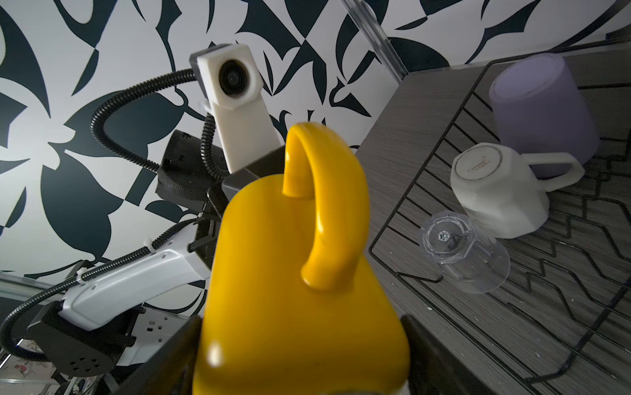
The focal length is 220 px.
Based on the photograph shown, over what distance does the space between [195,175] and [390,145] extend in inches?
19.21

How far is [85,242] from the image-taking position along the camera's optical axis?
54.7 cm

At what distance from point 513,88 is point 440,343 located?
0.288 m

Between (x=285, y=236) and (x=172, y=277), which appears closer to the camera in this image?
(x=285, y=236)

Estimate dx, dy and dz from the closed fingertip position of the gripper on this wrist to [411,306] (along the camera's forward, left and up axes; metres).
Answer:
(0.271, -0.179, -0.115)

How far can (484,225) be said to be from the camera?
27.7 centimetres

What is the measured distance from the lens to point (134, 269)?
28.8cm

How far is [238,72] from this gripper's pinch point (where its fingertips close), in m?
0.145

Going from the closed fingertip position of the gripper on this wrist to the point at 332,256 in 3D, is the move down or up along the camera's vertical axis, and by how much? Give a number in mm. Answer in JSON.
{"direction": "up", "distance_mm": 34}

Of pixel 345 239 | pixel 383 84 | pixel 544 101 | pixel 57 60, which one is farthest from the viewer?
pixel 383 84

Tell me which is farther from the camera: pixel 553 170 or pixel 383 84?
pixel 383 84

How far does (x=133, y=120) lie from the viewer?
49.4cm

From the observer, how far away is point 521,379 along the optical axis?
0.233 metres

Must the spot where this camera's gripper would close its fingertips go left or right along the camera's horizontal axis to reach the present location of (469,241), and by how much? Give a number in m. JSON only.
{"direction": "right", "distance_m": 0.185}

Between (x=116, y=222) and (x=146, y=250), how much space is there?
0.365 meters

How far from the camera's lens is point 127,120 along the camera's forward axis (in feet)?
1.610

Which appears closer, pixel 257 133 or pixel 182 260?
pixel 257 133

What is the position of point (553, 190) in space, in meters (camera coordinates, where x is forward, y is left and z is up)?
(0.264, -0.300, 0.010)

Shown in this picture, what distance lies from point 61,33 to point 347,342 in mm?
674

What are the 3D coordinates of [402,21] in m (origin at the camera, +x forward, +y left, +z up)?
(0.534, -0.240, 0.401)

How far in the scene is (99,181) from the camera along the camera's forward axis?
20.19 inches

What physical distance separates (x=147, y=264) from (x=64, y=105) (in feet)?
1.373

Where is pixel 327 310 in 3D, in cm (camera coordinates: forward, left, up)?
(7.1, -0.8, -3.4)

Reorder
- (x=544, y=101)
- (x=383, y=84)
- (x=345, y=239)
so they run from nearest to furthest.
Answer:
(x=345, y=239) < (x=544, y=101) < (x=383, y=84)

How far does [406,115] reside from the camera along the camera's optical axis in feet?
1.889

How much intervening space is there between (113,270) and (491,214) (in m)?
0.480

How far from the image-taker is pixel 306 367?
6.5cm
